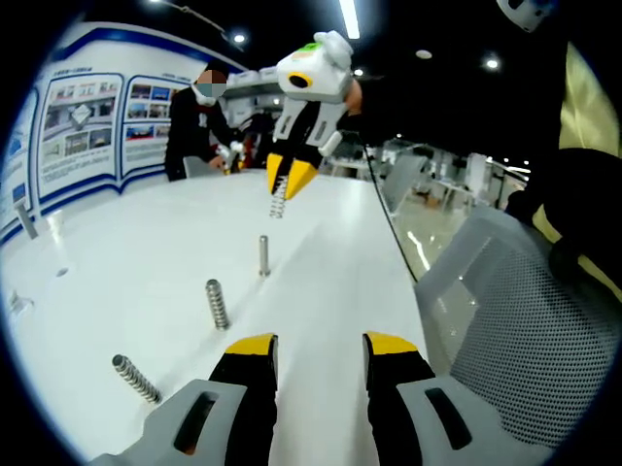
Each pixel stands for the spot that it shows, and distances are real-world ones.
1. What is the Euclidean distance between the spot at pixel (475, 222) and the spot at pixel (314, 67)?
27.2 cm.
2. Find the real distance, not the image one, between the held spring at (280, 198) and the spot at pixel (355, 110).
15.4 cm.
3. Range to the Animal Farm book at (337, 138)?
Not visible.
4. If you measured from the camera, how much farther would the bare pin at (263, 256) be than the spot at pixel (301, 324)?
6.3 cm.
